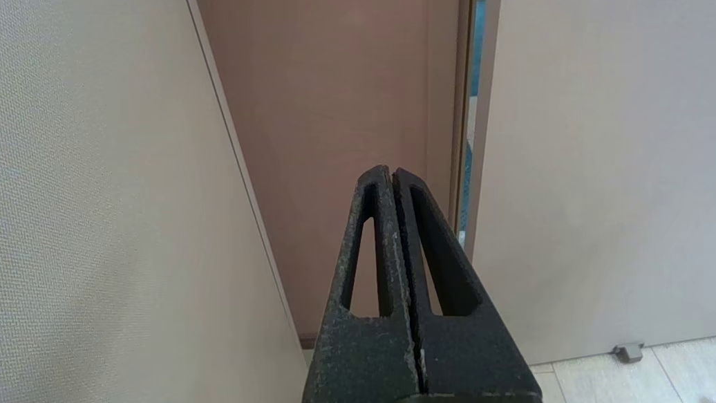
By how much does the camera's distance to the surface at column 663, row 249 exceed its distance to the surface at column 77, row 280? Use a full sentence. Along the optical axis, the surface at column 663, row 249 is offset behind the surface at column 77, row 280 by 17.4 inches.
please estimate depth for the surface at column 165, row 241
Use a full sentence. Relative to the camera, the surface at column 165, row 241 sits at a depth of 14.4 inches.
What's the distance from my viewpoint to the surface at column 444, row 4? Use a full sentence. The distance from the camera to the surface at column 444, row 4 is 20.9 inches.
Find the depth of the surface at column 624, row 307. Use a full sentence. From the lens, the surface at column 624, row 307 is about 31.2 inches away.
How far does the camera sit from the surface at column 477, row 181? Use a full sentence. From the lens, the surface at column 477, row 181 is about 22.9 inches away.
